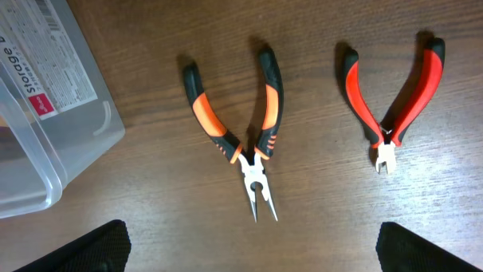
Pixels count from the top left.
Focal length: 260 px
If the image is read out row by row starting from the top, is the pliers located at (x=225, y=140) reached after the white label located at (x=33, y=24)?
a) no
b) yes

b

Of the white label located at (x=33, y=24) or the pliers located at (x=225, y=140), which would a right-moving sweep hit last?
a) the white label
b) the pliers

b

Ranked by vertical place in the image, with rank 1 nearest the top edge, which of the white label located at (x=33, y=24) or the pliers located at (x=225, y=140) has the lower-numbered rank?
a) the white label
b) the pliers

a

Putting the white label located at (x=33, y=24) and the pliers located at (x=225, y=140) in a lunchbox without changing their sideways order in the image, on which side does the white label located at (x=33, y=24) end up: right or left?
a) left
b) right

a

